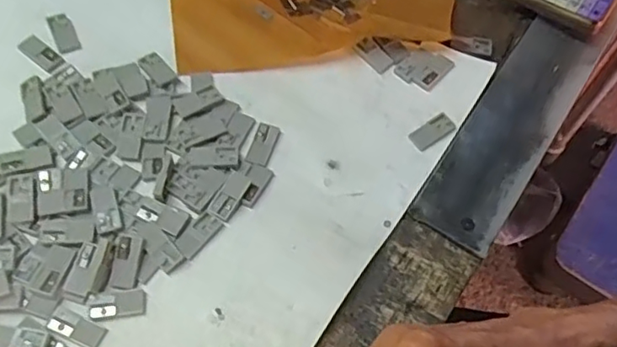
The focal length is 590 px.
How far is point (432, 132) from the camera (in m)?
0.366
